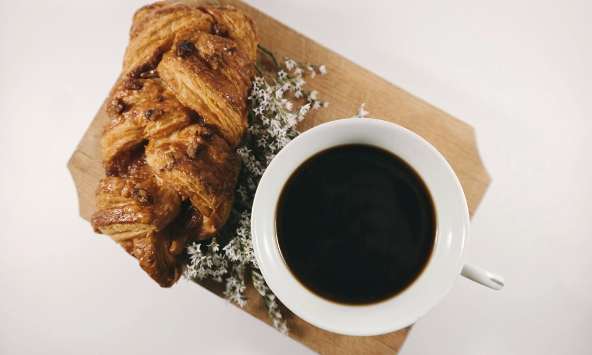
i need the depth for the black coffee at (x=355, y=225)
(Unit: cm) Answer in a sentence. Looking through the camera, the black coffee at (x=355, y=225) is about 24.9 cm away.
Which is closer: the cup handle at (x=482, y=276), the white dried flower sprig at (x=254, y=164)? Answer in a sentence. Out of the cup handle at (x=482, y=276) and the white dried flower sprig at (x=254, y=164), closest to the camera is the cup handle.
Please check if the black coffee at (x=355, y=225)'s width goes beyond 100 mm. Nope.
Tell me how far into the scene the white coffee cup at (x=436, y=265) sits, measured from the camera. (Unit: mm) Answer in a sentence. The white coffee cup at (x=436, y=265) is at a depth of 242 mm.
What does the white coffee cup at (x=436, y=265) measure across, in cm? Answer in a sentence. The real width of the white coffee cup at (x=436, y=265) is roughly 9.4 cm.
